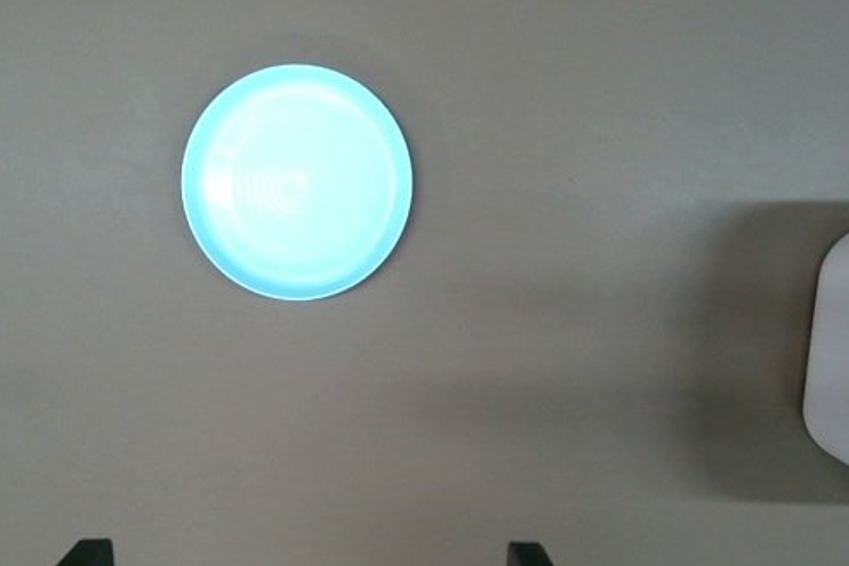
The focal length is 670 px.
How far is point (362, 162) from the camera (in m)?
0.54
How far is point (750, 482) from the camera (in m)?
0.57
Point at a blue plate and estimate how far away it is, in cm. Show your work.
Pixel: (295, 162)
Opposite edges: (296, 66), (296, 299)
Apparent span = 299 - 66 = 233 px
Real span ≈ 18.5 cm
Distance = focal length · real span / apparent span = 670 · 18.5 / 233 = 53.2 cm
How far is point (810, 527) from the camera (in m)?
0.58
